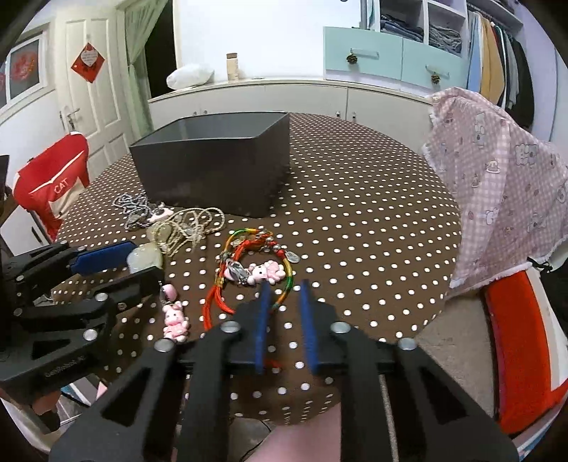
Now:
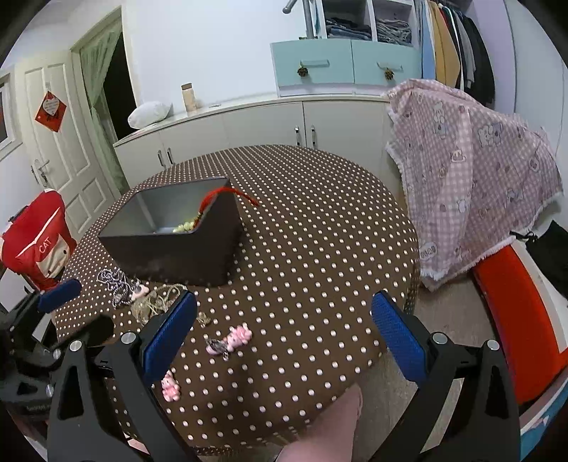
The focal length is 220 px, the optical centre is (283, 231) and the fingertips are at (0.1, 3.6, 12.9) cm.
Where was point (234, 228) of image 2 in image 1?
[282, 167]
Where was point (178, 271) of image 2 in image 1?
[212, 197]
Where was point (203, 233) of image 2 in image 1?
[258, 145]
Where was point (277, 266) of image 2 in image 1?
[327, 207]
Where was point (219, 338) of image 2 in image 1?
[245, 266]
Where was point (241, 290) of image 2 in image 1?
[286, 224]
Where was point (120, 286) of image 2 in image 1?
[139, 209]
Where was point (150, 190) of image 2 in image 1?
[193, 117]
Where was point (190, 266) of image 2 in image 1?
[229, 190]
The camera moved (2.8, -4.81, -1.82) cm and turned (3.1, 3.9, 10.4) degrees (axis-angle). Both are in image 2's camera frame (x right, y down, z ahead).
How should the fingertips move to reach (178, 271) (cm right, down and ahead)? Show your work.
In image 1: (212, 197)
Lens distortion: too large to triangulate
Estimated depth ≈ 18.5 cm
Right of the camera ≈ -9.7 cm
Down from the camera ≈ 3.7 cm
From the fingertips = (right, down, depth) - fingertips = (-9.7, 3.7, 18.5) - (0.1, 3.6, 12.9) = (-9.8, 0.1, 5.6) cm
Would closing now pinch that exact spot? no
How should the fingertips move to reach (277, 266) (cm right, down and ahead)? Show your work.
In image 1: (327, 207)
Lens distortion: small
Corrected for the turn = (327, 207) rotated by (-3.1, -3.9, -10.4) degrees = (308, 213)
Parallax in y = 213 - 266 = -53 px
Pixels from centre = 213 - 231 = -18 px
Depth = (focal length × move down - pixels from centre × move ahead) / parallax = (220 × (-4.81) - (-18) × (-1.82)) / (-53) = (-1058.2 - 32.76) / (-53) = -1090.96 / (-53) = 20.6 cm
Right of the camera = (x - centre x) × depth / focal length = (277 - 283) × 20.6 / 220 = -0.6 cm
Down from the camera = (y - centre y) × depth / focal length = (266 - 231) × 20.6 / 220 = 3.3 cm
From the fingertips = (right, down, depth) - fingertips = (-0.6, 3.3, 20.6) - (0.1, 3.6, 12.9) = (-0.7, -0.3, 7.7) cm
Would closing now pinch that exact spot? no
